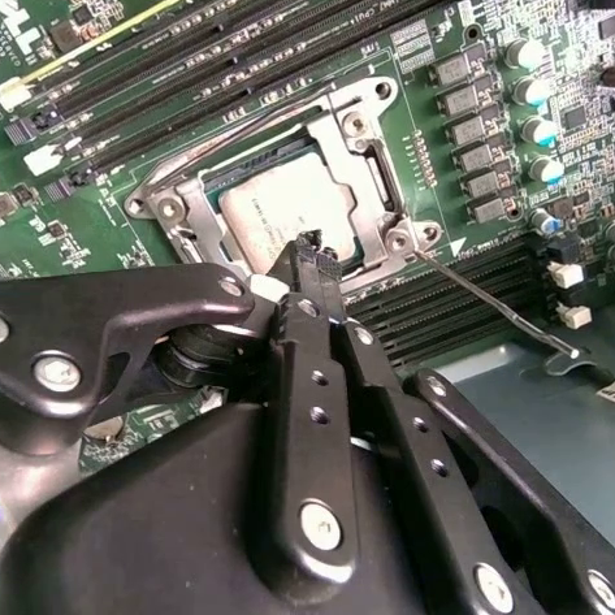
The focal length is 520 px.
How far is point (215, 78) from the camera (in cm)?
16.5
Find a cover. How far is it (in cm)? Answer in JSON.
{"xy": [354, 128], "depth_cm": 17.1}
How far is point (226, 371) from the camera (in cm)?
11.4
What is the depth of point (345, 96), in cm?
16.9
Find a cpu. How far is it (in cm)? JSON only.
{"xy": [280, 207], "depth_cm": 18.1}
